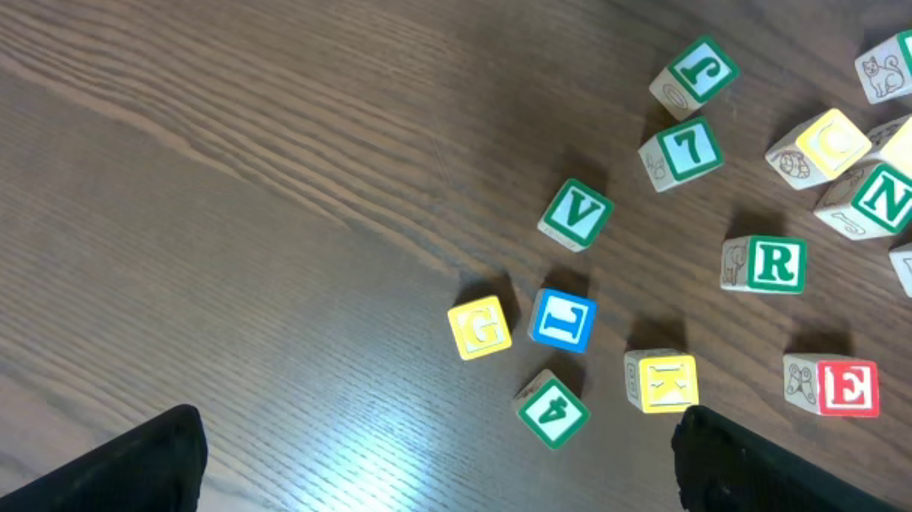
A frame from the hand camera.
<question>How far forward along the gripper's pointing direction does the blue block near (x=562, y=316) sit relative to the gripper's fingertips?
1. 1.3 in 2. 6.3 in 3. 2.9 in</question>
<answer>2. 6.3 in</answer>
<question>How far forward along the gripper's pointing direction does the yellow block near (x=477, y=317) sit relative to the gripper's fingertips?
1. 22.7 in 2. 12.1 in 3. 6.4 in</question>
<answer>3. 6.4 in</answer>
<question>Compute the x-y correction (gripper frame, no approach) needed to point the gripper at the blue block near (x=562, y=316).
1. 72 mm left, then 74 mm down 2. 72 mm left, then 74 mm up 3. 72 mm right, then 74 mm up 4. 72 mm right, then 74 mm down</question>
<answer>4. 72 mm right, then 74 mm down</answer>
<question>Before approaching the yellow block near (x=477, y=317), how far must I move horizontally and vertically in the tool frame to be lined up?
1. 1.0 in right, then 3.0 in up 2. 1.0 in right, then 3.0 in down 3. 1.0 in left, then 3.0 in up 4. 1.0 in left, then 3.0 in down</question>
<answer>2. 1.0 in right, then 3.0 in down</answer>
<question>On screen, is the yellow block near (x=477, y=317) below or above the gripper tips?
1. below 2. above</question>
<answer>2. above</answer>
